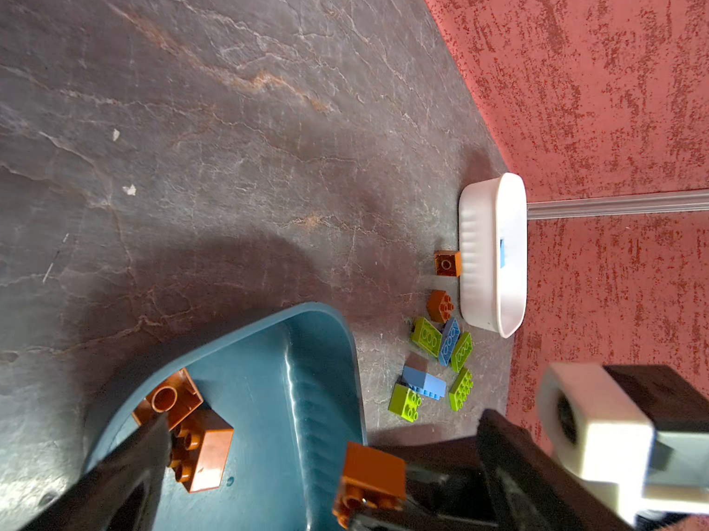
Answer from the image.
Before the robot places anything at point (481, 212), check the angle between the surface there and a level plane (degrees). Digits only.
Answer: 79
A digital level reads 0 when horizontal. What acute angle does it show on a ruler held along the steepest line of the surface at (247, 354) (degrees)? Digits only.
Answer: 1
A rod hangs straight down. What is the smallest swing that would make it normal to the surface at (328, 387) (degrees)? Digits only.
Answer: 82
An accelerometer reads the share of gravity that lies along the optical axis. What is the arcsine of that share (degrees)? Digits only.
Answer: 39
